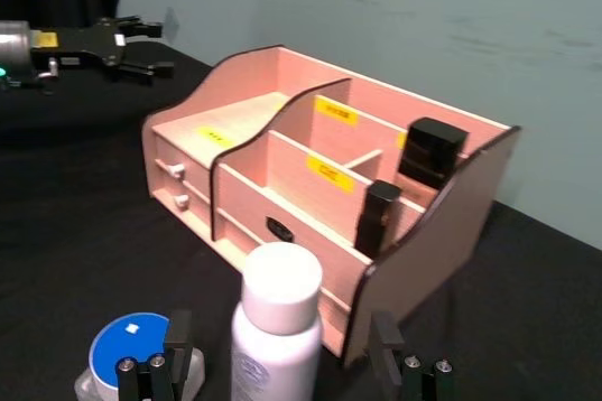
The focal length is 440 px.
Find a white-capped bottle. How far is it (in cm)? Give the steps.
Pixel: (277, 330)
Edges: (232, 330), (320, 332)
Apparent size = √((320 - 232)² + (332 - 330)²) = 88 px
Physical size ≈ 4.1 cm
Distance = focal length × physical size / apparent size = 440 × 4.1 / 88 = 20.5 cm
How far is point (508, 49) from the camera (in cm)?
45.4
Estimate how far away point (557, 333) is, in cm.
34.7
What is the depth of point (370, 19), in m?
0.57
